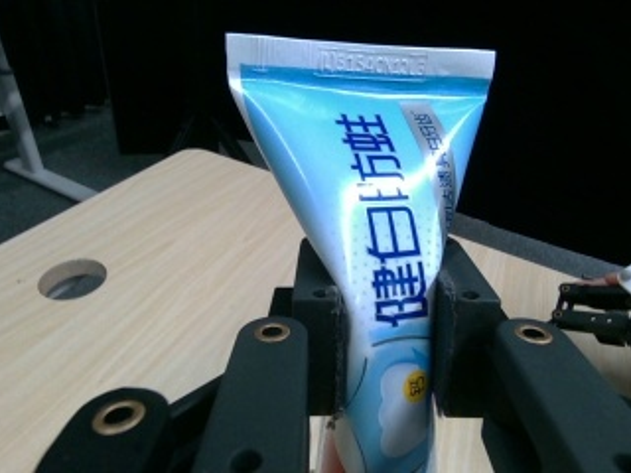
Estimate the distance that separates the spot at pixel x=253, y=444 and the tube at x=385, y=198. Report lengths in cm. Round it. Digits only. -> 5
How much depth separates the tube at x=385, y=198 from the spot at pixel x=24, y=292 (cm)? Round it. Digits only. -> 26
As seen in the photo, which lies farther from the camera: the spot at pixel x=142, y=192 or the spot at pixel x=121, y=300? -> spot at pixel x=142, y=192
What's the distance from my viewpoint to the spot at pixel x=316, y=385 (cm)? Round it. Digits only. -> 8
